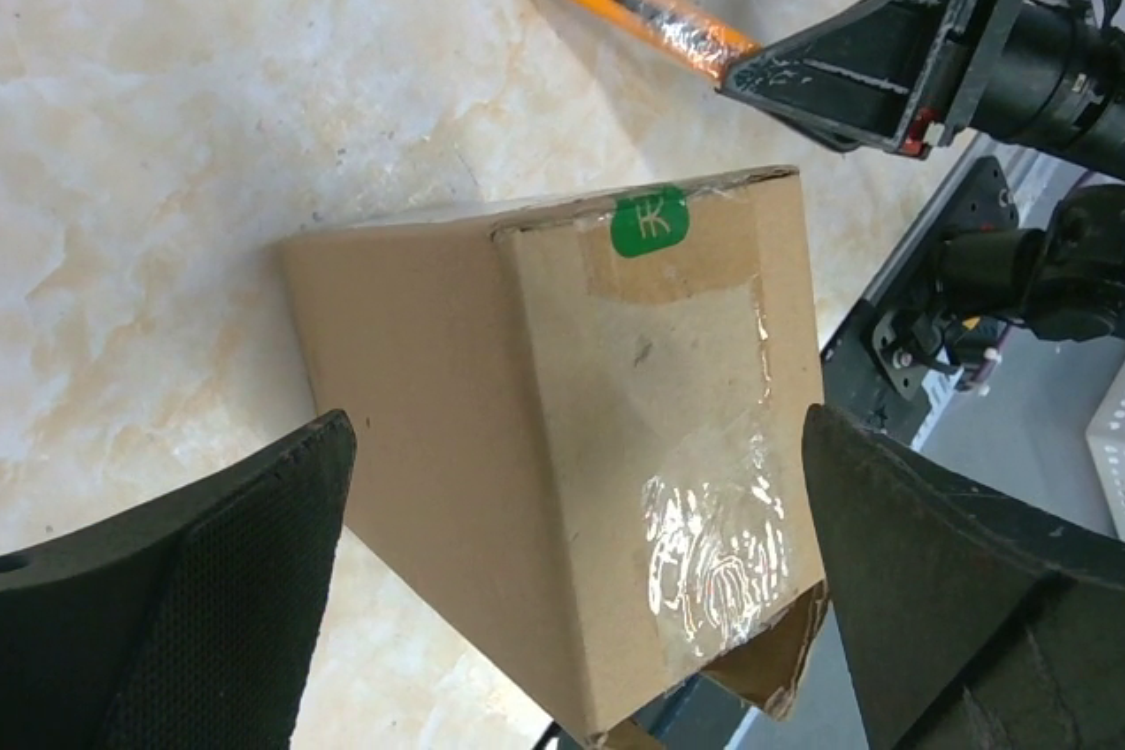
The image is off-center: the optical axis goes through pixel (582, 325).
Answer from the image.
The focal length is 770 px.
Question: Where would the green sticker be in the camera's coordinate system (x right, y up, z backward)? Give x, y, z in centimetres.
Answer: [1.5, 2.3, -16.7]

